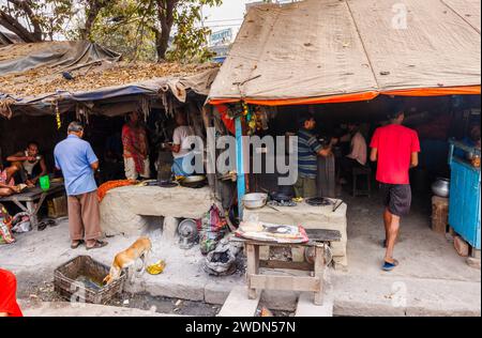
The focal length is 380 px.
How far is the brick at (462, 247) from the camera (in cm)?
472.7
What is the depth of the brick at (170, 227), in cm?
613.3
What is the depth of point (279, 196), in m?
5.293
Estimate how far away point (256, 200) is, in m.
5.113
